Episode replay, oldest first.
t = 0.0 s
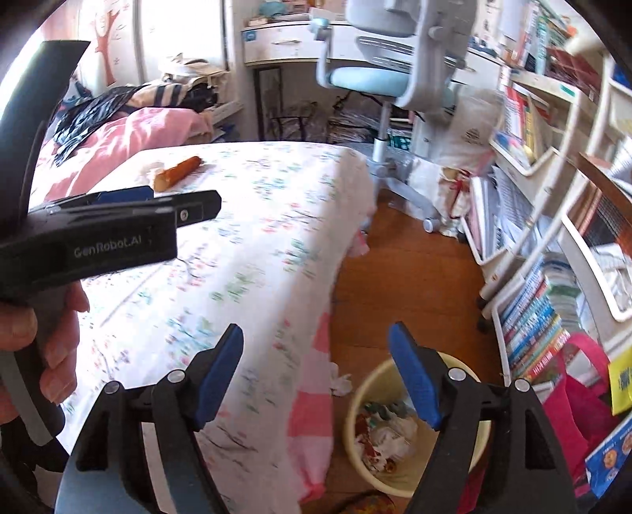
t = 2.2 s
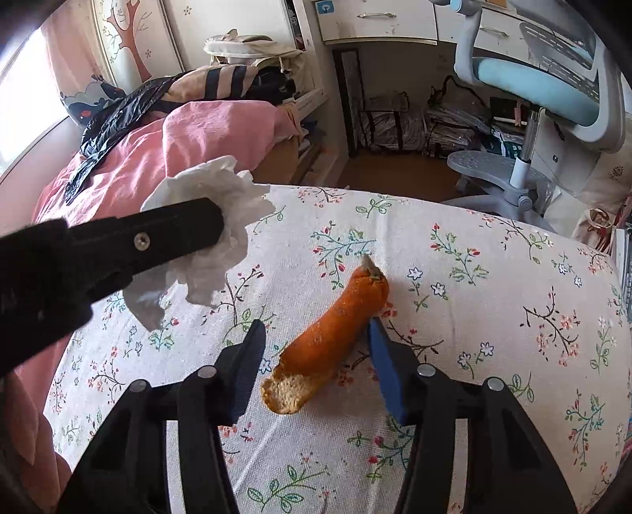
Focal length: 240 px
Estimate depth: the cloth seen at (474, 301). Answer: 12.2 centimeters
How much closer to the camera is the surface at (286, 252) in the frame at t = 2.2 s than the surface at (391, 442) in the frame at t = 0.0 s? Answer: 18.7 centimeters
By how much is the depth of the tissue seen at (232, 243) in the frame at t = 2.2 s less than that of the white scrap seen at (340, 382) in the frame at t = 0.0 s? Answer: 42.6 centimeters
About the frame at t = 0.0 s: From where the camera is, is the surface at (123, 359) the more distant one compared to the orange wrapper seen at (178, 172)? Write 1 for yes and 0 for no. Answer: 0
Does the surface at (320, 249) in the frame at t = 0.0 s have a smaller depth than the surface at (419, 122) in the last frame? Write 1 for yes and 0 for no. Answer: 1
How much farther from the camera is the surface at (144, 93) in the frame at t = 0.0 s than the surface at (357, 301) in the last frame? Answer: 40.6 centimeters
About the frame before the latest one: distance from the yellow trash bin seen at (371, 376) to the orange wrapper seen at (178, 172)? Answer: 39.6 centimeters
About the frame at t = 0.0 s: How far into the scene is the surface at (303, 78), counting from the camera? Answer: 126.4 centimeters
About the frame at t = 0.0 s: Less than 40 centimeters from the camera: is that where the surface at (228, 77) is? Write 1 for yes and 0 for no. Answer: 0
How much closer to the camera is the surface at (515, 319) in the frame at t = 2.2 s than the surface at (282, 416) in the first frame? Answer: 3.2 centimeters
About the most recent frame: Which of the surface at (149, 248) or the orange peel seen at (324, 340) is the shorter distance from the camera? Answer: The surface at (149, 248)
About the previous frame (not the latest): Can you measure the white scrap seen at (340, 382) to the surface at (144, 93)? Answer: 109.6 centimeters
